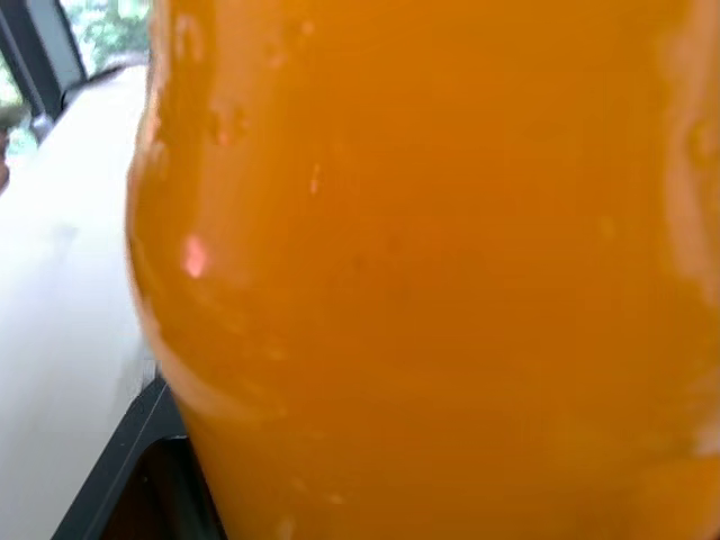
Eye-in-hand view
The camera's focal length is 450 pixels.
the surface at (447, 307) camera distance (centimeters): 12
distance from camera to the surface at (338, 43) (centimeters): 12
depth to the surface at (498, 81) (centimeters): 12
